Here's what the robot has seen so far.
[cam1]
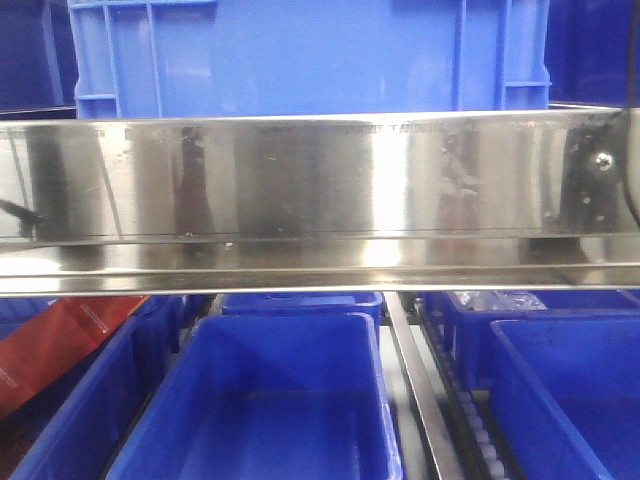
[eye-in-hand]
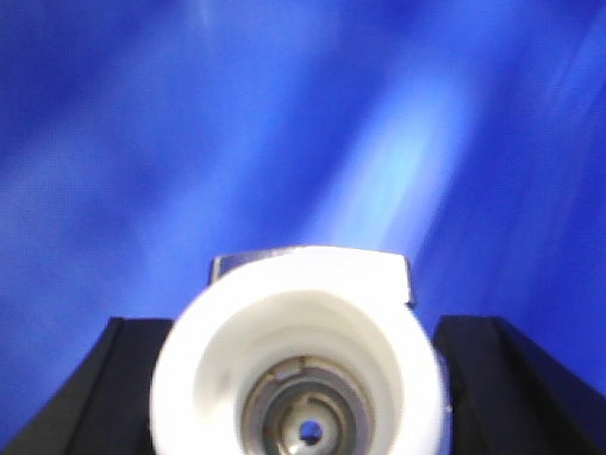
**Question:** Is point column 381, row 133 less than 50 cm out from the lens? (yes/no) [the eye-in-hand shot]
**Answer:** Yes

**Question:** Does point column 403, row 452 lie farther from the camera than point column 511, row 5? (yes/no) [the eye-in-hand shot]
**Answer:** No

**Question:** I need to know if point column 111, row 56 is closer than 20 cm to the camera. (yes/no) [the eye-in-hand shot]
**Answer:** No

